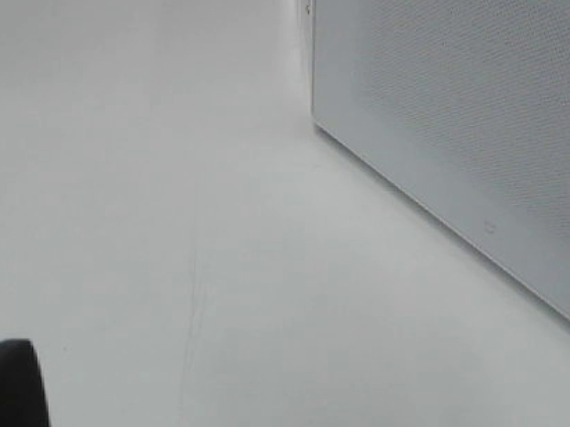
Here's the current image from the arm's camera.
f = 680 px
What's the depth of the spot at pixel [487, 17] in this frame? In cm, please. approximately 35.1cm
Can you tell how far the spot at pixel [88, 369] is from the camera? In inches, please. approximately 16.5in
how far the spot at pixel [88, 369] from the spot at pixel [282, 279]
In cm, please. approximately 13.1cm
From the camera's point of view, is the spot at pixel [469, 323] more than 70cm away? nope
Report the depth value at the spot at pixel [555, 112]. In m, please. approximately 0.345m
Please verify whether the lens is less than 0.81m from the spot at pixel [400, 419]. yep
